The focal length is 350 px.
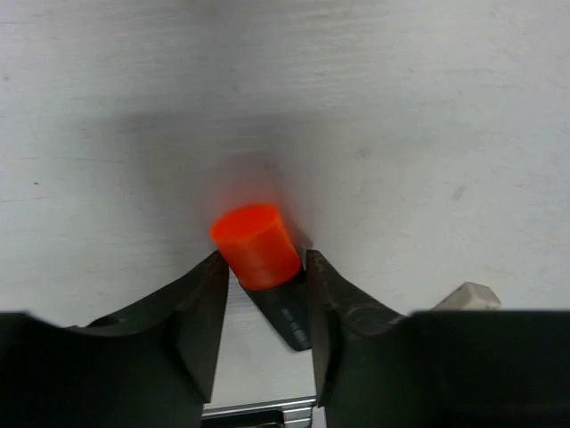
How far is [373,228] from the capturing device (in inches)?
5.75

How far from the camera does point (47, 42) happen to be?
8.6cm

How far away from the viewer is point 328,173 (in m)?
0.12

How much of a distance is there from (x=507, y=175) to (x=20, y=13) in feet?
0.53

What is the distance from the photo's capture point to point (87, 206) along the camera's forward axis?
0.401 ft

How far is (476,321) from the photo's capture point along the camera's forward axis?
0.111ft

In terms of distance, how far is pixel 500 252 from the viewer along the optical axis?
16.8cm

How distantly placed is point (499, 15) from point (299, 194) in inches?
3.06

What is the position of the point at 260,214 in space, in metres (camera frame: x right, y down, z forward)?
(-0.006, -0.001, 0.126)

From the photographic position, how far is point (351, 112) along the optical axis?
4.26 inches

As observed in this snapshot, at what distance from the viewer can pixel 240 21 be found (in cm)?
8.7

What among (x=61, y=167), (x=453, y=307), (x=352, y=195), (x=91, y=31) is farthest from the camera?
(x=453, y=307)

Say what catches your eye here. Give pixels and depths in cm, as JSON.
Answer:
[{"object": "bench", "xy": [427, 108], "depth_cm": 11.0}, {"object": "orange-capped highlighter", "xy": [256, 242], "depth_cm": 12.0}]

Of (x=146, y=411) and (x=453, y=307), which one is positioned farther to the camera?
(x=453, y=307)

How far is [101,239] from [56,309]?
0.06m

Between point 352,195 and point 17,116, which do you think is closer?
point 17,116

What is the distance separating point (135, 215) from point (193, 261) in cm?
3.3

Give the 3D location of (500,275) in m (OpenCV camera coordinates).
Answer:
(0.117, 0.030, 0.182)
